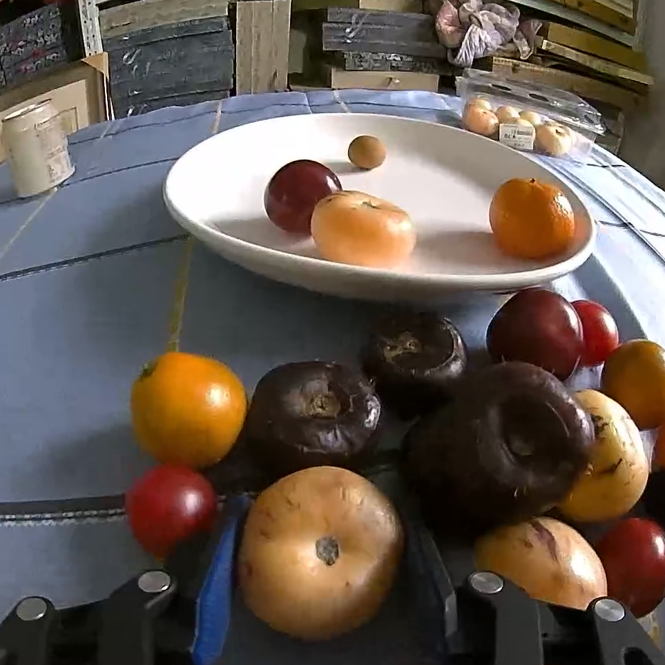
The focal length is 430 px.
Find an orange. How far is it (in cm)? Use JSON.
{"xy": [187, 399], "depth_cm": 11.6}
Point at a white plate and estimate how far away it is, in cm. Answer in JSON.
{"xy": [444, 175], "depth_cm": 29.2}
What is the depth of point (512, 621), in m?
0.064
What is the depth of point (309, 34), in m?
1.036
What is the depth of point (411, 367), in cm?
14.3
